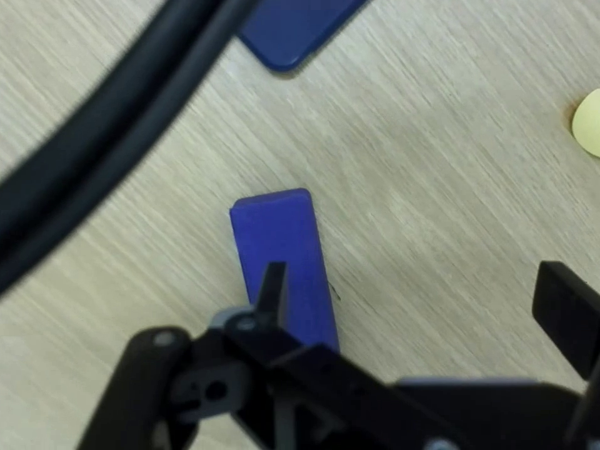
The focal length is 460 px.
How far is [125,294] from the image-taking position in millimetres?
318

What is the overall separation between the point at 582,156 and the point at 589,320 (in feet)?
0.691

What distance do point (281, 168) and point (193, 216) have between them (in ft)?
0.217

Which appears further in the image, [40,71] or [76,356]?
[76,356]

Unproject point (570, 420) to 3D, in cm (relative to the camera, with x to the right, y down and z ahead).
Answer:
(5.0, 3.6, 8.3)

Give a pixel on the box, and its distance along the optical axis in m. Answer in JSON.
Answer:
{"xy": [278, 237], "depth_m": 0.278}

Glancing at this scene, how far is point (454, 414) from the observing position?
0.280 ft

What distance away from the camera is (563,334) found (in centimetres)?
13.8

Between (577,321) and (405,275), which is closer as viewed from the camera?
(577,321)

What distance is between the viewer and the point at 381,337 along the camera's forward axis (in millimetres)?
322

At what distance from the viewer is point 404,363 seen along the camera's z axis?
1.070ft

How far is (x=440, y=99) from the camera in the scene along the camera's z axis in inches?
11.25

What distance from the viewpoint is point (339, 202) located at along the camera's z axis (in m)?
0.301

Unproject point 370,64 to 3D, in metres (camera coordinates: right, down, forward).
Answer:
(0.044, -0.100, 0.282)

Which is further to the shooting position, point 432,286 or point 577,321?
point 432,286

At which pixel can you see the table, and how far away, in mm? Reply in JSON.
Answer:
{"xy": [452, 200], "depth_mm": 300}

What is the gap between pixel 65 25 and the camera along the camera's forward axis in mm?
283

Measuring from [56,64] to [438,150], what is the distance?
0.796ft

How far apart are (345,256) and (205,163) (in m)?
0.110
